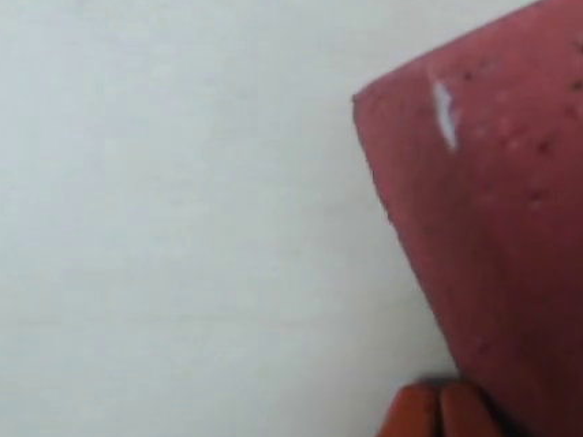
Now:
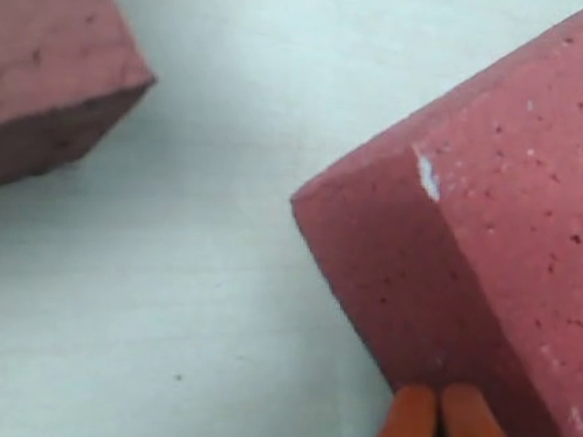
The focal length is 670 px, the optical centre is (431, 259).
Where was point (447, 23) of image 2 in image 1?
out of view
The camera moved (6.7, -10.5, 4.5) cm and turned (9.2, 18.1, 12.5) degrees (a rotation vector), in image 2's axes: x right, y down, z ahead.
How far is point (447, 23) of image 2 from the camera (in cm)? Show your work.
Same point in image 1: out of view, so can't triangulate
Depth by eye ≈ 17.6 cm
